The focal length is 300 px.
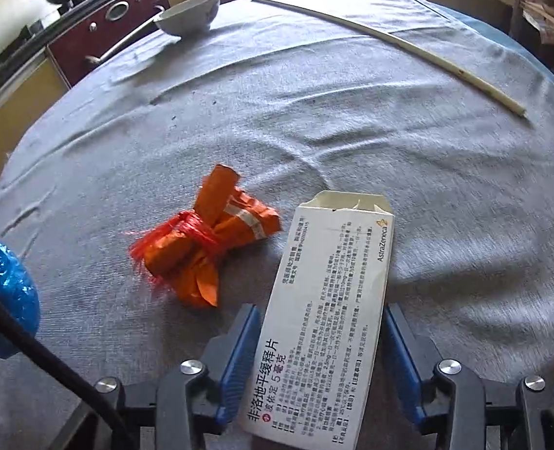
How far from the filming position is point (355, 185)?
16.3cm

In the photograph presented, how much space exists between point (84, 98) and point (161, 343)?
477mm

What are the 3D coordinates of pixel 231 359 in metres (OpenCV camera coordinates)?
(-0.015, 0.041, 0.085)

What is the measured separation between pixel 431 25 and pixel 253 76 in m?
0.228

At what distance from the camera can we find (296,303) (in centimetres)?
11.3

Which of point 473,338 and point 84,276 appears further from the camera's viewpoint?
point 84,276

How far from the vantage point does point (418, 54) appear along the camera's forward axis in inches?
9.13

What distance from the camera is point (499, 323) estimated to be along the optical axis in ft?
0.331

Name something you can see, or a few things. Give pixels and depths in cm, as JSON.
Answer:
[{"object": "white bowl", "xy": [190, 14], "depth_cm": 36.0}, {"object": "long thin stick", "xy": [399, 44], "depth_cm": 24.6}, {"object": "white medicine carton", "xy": [326, 326], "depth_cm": 10.5}]

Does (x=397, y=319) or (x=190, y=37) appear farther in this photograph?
(x=190, y=37)

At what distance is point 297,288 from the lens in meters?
0.116

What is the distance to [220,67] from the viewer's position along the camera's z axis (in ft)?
0.951

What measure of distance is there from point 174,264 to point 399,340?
0.344ft

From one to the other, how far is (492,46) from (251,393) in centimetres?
35.4

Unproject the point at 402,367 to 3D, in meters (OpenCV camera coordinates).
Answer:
(0.037, 0.044, 0.078)

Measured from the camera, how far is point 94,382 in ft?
0.443

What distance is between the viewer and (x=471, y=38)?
0.763 feet

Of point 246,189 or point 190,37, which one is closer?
point 246,189
